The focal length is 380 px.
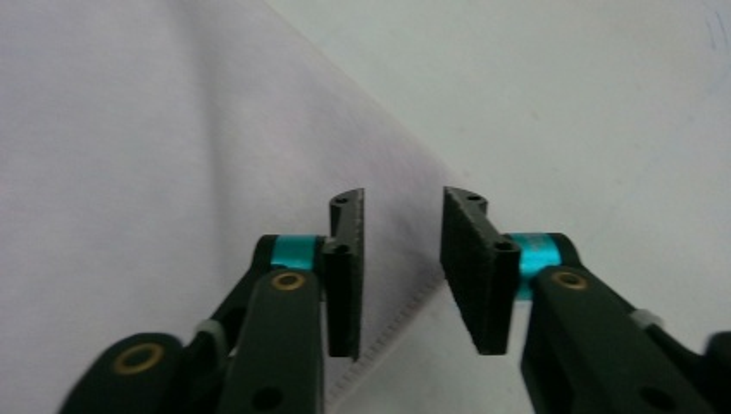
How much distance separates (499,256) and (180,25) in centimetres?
17.2

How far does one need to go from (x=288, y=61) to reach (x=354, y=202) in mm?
95

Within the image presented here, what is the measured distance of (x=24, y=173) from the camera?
148 millimetres

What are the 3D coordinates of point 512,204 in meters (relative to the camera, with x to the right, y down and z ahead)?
(0.055, -0.001, 0.139)

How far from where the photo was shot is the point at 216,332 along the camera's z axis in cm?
6.4

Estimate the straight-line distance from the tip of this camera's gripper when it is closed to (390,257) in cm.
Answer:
1.1

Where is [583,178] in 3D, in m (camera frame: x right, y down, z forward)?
(0.083, -0.011, 0.141)

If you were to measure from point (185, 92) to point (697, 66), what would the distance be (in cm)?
21.3

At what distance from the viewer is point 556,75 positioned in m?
0.15

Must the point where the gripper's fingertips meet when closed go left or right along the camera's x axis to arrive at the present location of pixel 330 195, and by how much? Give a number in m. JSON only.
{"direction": "left", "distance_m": 0.022}

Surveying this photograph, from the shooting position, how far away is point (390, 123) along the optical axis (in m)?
0.15

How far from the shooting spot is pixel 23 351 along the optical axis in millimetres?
126

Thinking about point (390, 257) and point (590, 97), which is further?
point (590, 97)

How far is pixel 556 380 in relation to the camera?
6.4 centimetres

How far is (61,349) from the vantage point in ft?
0.41

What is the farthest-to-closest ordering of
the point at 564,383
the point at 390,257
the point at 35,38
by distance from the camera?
1. the point at 35,38
2. the point at 390,257
3. the point at 564,383

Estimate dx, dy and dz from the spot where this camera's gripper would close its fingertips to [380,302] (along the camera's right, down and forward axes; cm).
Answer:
(-0.4, 2.6, 1.6)

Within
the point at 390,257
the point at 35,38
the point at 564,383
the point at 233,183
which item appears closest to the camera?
the point at 564,383

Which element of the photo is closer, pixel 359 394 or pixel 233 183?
pixel 359 394

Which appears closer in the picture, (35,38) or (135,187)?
(135,187)

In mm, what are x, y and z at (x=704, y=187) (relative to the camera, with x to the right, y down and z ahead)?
(126, -7, 138)

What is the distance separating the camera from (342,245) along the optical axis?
7.6 cm

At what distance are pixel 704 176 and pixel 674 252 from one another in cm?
3.4

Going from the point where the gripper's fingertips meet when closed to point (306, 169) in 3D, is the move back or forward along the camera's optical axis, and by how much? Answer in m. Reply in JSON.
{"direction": "forward", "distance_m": 0.032}

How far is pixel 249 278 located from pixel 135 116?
11.8 cm

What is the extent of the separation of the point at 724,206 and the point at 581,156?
0.170ft

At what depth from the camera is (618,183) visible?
0.14 meters
